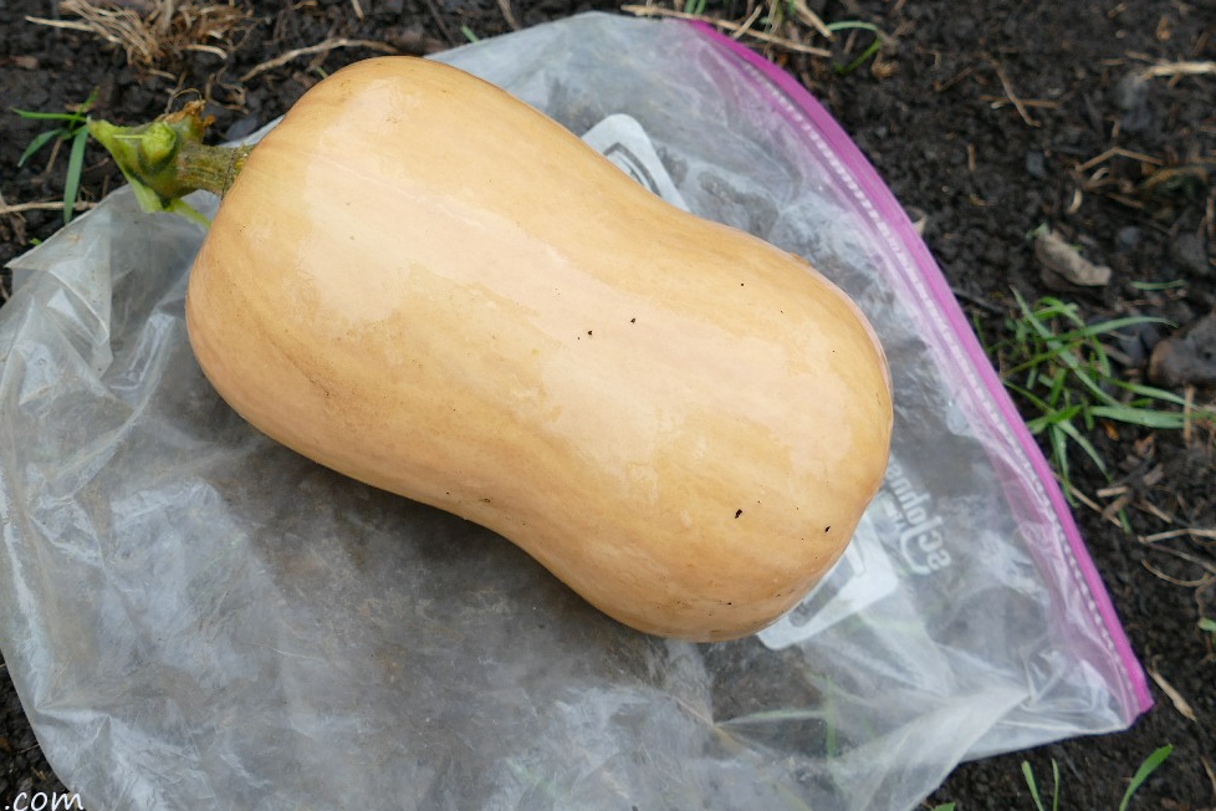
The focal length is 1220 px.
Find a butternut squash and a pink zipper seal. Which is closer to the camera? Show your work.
Butternut squash: at (540, 351), depth ≈ 30.1 cm
Pink zipper seal: at (950, 337), depth ≈ 39.1 cm
Comparison: 30.1 < 39.1
Closer: butternut squash
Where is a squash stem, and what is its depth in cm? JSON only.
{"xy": [170, 159], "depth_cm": 33.2}
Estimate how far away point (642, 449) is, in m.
0.30
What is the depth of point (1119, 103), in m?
0.45
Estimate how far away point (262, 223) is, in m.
0.30
